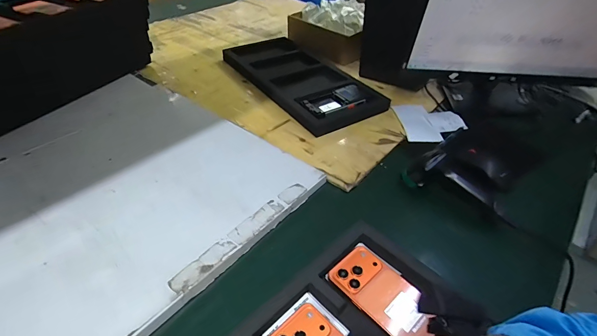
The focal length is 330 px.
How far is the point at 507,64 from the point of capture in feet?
2.695

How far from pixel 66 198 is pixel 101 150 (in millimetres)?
123

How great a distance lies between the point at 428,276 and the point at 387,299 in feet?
0.219

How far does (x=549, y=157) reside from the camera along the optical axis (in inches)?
28.71

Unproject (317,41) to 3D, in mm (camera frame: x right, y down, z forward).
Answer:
(59, -393, 1024)

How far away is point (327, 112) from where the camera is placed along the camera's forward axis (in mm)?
757

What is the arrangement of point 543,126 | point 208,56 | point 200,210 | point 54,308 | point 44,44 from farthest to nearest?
1. point 208,56
2. point 543,126
3. point 44,44
4. point 200,210
5. point 54,308

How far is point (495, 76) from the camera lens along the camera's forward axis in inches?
31.19

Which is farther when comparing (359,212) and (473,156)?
(473,156)

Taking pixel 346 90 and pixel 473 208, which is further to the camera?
pixel 346 90

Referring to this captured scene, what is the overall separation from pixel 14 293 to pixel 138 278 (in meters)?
0.146

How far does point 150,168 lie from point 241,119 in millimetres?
245

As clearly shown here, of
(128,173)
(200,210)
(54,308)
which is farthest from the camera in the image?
(128,173)

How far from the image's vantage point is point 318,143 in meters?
0.691

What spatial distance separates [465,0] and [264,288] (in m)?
0.689

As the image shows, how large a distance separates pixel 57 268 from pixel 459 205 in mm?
610

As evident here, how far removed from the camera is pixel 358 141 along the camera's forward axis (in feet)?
2.314

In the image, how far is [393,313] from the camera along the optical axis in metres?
0.417

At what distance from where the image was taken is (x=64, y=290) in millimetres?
422

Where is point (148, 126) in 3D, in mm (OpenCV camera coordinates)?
(-314, -86, 691)

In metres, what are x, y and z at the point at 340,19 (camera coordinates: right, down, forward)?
(0.132, -0.469, 1.047)

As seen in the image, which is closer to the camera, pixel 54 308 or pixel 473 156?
pixel 54 308

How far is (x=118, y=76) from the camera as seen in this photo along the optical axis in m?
0.877
